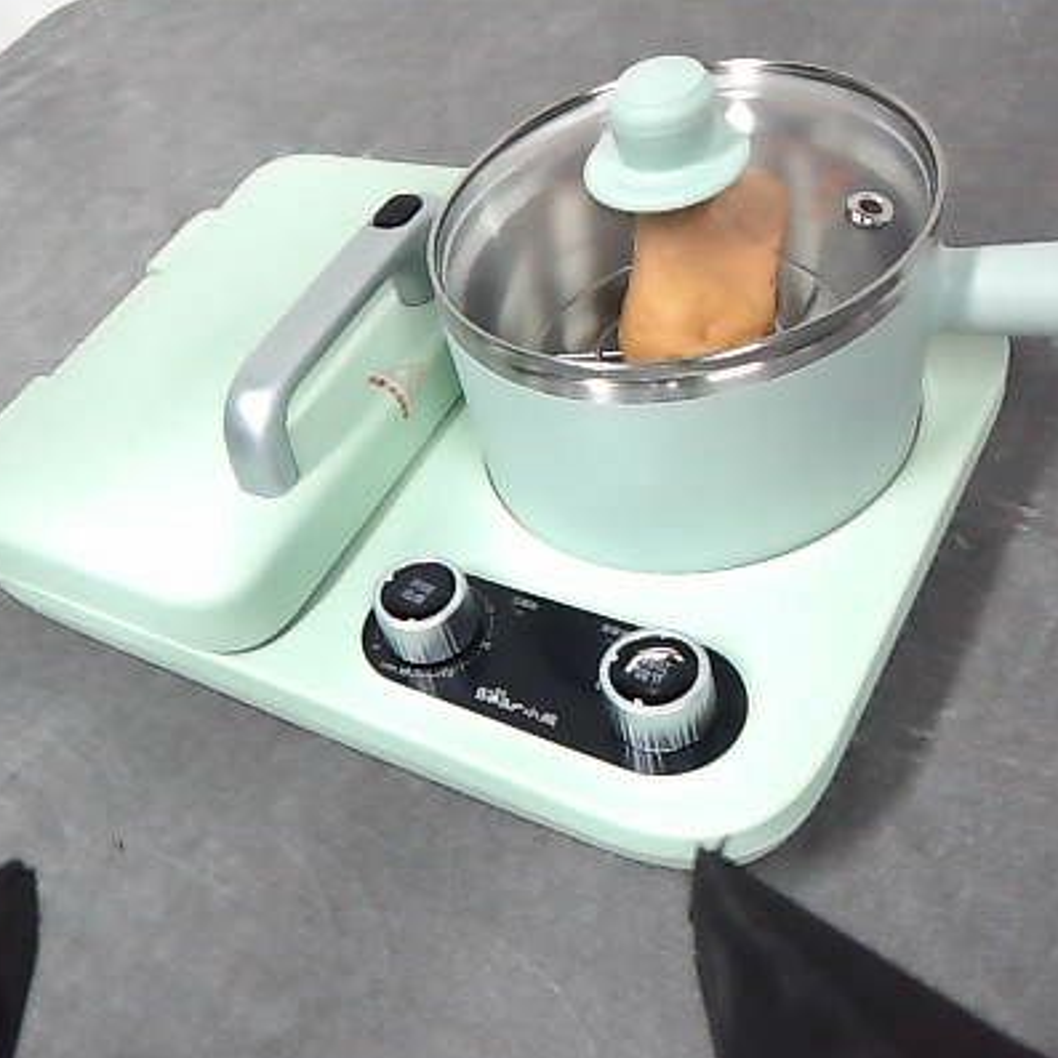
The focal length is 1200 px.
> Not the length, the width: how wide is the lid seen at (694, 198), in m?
0.101 meters
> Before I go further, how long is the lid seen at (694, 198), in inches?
6.0 inches
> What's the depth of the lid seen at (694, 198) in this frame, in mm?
357 millimeters
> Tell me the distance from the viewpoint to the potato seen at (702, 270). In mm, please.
374 millimeters
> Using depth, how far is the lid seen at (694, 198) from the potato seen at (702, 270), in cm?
2.5 centimeters
